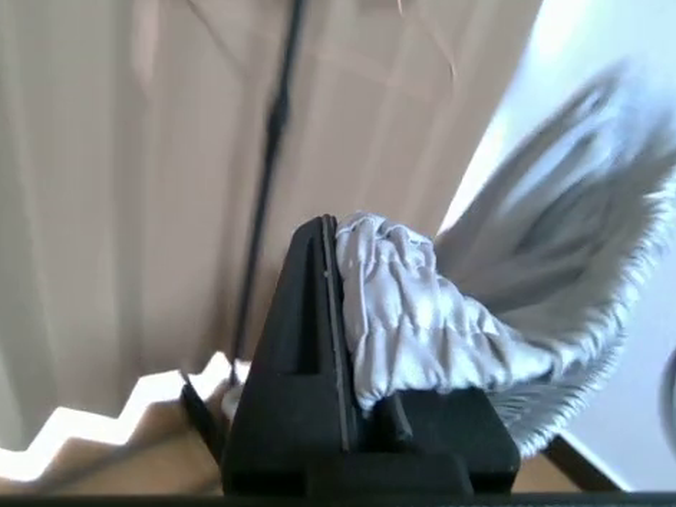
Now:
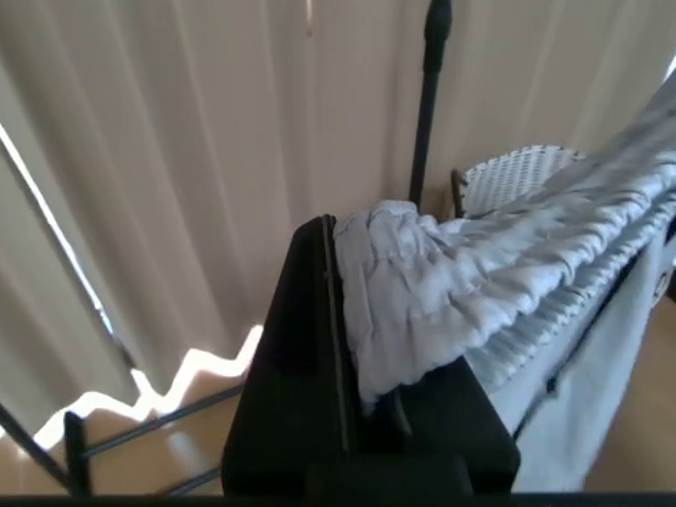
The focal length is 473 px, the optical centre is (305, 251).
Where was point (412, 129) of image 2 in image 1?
[250, 211]
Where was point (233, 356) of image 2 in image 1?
[23, 448]
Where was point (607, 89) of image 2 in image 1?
[417, 199]
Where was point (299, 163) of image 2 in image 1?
[129, 229]
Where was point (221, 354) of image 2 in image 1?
[9, 444]
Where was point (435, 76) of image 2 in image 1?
[272, 162]
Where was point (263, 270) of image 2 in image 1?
[75, 344]
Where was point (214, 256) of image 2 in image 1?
[14, 324]
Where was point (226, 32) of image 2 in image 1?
[60, 82]
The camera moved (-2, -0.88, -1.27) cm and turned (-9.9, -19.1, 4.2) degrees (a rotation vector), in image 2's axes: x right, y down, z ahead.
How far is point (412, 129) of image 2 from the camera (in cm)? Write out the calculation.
Same point in image 1: (250, 211)
Lens distortion: small
Without the rotation = (250, 211) rotated by (9.9, 19.1, -4.2) degrees = (404, 123)
Shift in x = 404 − 412 = -8 px, too small to triangulate
Depth by eye ≈ 94.5 cm
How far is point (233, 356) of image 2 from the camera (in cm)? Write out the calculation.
Same point in image 1: (23, 448)
Lens distortion: small
Without the rotation = (23, 448) rotated by (9.9, 19.1, -4.2) degrees = (225, 352)
Shift in x = 225 − 233 = -8 px, too small to triangulate
Depth by eye ≈ 116.0 cm
